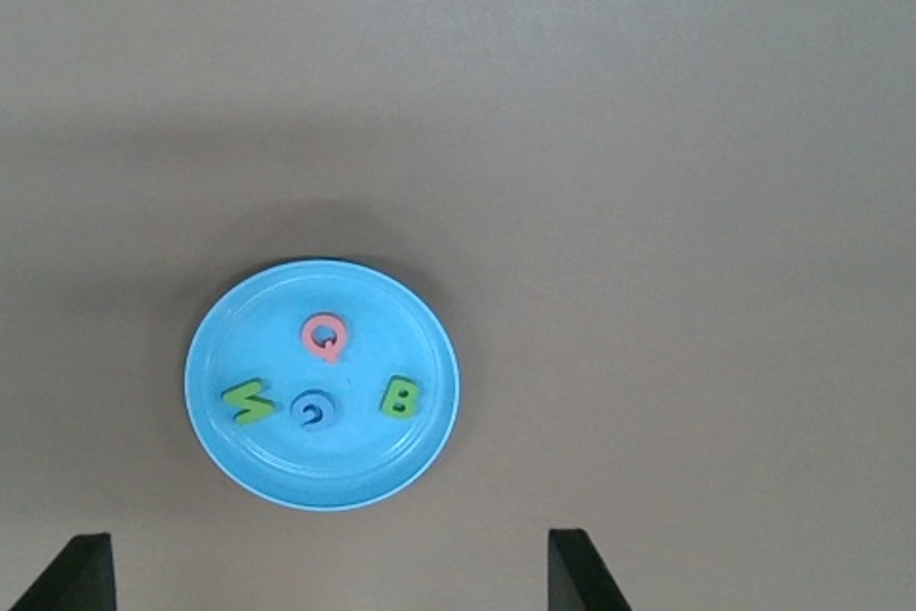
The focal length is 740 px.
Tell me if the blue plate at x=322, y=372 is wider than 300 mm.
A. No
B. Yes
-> A
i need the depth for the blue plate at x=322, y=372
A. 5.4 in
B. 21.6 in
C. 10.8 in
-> B
